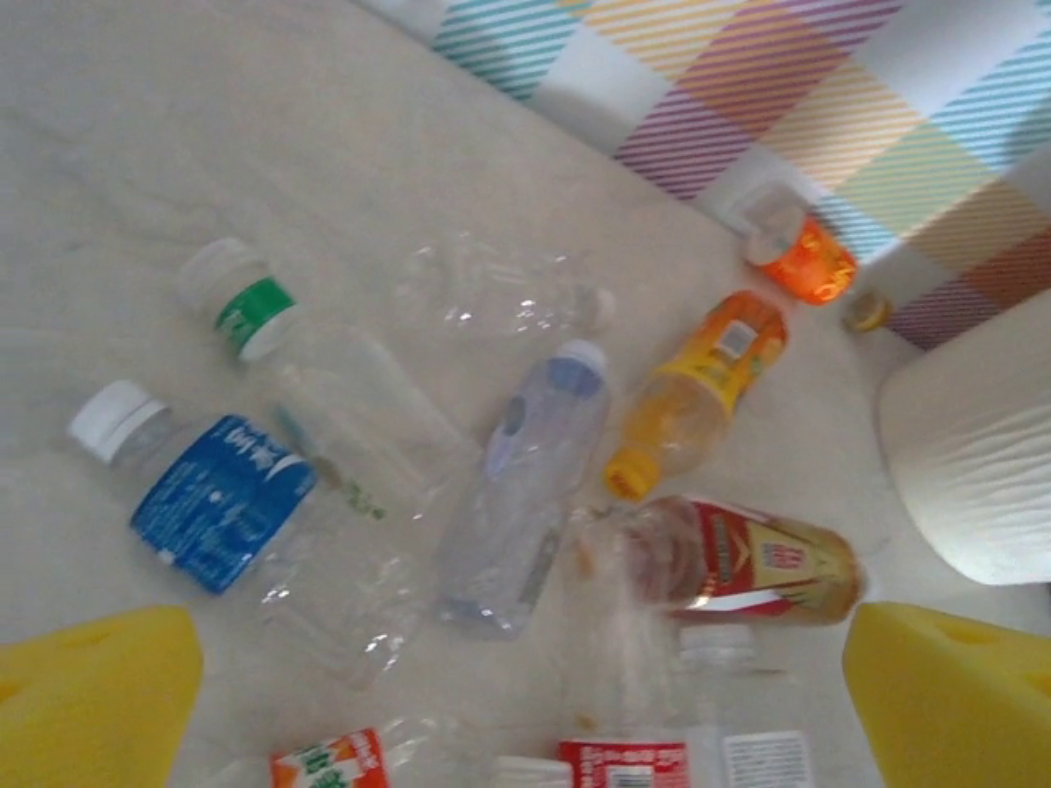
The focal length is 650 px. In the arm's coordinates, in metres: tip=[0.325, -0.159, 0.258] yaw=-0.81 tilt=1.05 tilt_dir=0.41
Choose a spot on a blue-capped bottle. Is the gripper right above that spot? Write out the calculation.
Blue-capped bottle: pixel (498, 550)
Where the gripper would land: (233, 709)
Offset right in the image ~ 0.096 m
Offset up in the image ~ 0.066 m
Image right, in the arm's axes = (cos(yaw), sin(yaw)) = (cos(-0.81), sin(-0.81)) = (0.689, -0.724)
Image up, in the arm's axes = (-sin(yaw), cos(yaw)) = (0.724, 0.689)
Move = offset right * image right + offset up * image up = 0.096 * (0.689, -0.724) + 0.066 * (0.724, 0.689) = (0.114, -0.024) m
New position = tip + move = (0.325, -0.159) + (0.114, -0.024) = (0.439, -0.183) m
Distance to move = sqrt(0.114**2 + (-0.024)**2) = 0.116 m
Lined up (within 0.02 m)? 0.116 >= 0.02, so no
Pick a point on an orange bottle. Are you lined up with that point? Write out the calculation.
Orange bottle: pixel (683, 409)
Where the gripper would land: (233, 709)
Offset right in the image ~ 0.228 m
Offset up in the image ~ 0.173 m
Image right, in the arm's axes = (cos(yaw), sin(yaw)) = (cos(-0.81), sin(-0.81)) = (0.689, -0.724)
Image up, in the arm's axes = (-sin(yaw), cos(yaw)) = (0.724, 0.689)
Move = offset right * image right + offset up * image up = 0.228 * (0.689, -0.724) + 0.173 * (0.724, 0.689) = (0.282, -0.046) m
New position = tip + move = (0.325, -0.159) + (0.282, -0.046) = (0.607, -0.205) m
Distance to move = sqrt(0.282**2 + (-0.046)**2) = 0.286 m
Lined up (within 0.02 m)? 0.286 >= 0.02, so no
